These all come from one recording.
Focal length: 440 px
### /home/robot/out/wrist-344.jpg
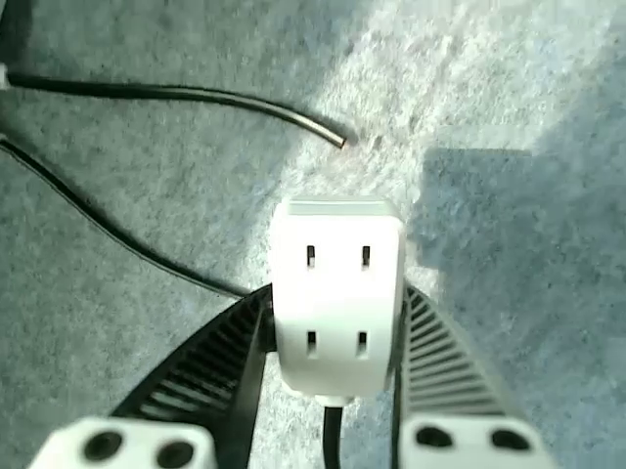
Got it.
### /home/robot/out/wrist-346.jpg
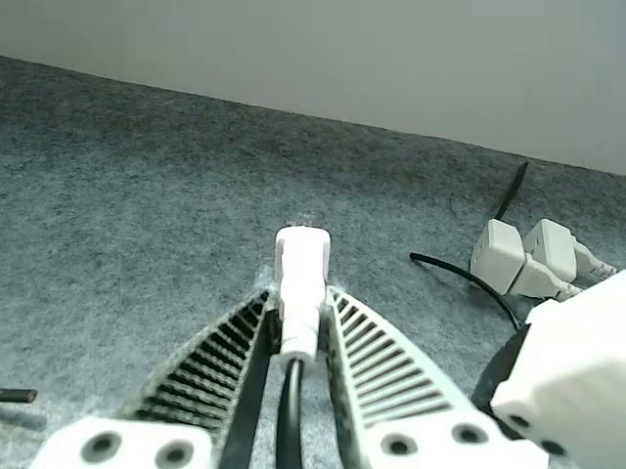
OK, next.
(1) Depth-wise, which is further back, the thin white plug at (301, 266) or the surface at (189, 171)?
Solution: The surface at (189, 171).
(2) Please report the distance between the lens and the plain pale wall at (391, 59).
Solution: 34.9 cm.
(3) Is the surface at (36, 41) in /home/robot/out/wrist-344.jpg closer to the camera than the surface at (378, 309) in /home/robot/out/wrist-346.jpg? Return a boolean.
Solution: True
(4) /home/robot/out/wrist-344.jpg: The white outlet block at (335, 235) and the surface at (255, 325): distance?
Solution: 3.1 cm.
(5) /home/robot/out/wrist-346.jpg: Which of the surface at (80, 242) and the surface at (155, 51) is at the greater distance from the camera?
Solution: The surface at (155, 51).
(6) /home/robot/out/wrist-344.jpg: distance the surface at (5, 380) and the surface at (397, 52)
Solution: 25.3 cm.
